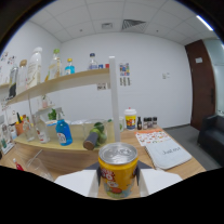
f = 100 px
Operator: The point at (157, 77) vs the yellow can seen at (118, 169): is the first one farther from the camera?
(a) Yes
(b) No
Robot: a
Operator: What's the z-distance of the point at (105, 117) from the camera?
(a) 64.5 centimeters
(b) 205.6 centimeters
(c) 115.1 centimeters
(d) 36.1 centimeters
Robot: b
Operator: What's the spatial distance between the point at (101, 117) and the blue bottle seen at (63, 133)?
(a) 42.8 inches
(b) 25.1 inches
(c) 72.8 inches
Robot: c
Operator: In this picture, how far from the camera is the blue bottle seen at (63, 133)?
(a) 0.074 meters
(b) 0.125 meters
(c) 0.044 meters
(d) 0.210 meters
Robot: d
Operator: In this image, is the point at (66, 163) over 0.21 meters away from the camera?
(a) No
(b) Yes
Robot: b
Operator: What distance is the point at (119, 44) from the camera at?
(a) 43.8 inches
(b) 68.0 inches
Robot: b
